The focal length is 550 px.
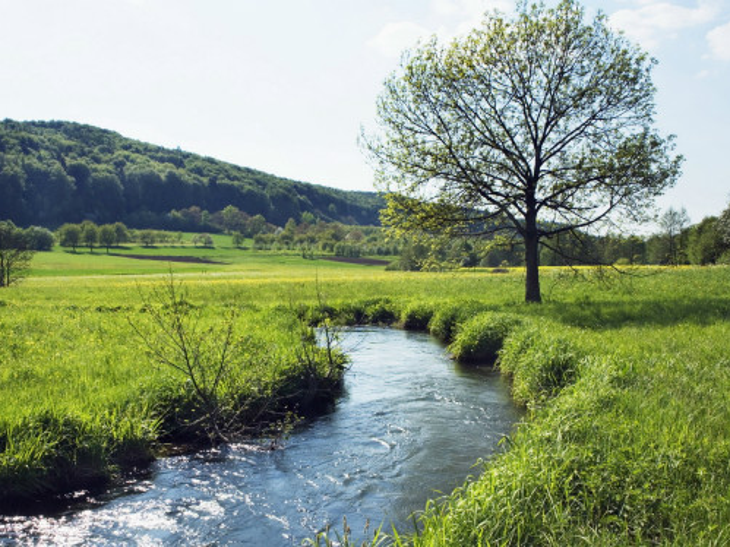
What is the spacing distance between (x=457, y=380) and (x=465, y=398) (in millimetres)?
1666

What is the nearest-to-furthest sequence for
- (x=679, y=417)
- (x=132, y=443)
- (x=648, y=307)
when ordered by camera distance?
(x=679, y=417), (x=132, y=443), (x=648, y=307)

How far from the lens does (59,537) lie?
622 cm

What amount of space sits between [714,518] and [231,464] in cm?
634

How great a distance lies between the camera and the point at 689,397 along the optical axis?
8.28 meters

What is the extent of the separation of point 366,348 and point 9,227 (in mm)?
39148

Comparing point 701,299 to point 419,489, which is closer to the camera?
point 419,489

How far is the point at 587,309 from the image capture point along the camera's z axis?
19.7 metres

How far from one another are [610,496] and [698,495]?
0.76 meters

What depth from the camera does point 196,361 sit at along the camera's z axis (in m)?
9.59

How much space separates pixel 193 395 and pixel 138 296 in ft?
74.9

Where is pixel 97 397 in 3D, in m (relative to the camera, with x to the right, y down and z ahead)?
(-4.51, 2.08, 9.03)

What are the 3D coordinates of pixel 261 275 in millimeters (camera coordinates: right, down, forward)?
(-11466, 249, 60011)

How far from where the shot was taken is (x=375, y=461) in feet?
28.3

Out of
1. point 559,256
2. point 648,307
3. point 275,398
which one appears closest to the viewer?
point 275,398

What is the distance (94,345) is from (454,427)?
9479mm

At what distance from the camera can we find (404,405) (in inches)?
460

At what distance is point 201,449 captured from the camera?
917 cm

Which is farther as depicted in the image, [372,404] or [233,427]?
[372,404]

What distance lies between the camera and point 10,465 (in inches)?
276

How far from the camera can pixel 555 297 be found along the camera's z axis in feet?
81.8

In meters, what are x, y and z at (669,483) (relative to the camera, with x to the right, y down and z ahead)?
(3.00, 2.08, 5.61)

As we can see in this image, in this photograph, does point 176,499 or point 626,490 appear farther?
point 176,499
